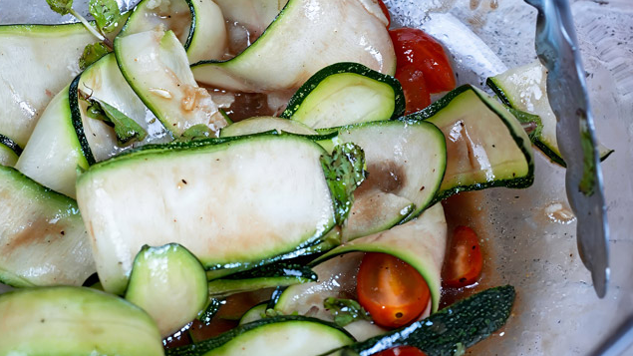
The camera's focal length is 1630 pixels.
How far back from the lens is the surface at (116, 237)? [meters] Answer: roughly 0.488 m
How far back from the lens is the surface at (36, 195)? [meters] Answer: roughly 0.516 m
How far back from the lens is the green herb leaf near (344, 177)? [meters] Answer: roughly 0.504 m
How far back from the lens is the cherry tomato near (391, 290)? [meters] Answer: roughly 0.506 m
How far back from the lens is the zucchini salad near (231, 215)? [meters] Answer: roughly 0.499 m
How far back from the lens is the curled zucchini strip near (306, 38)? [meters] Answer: roughly 0.562 m
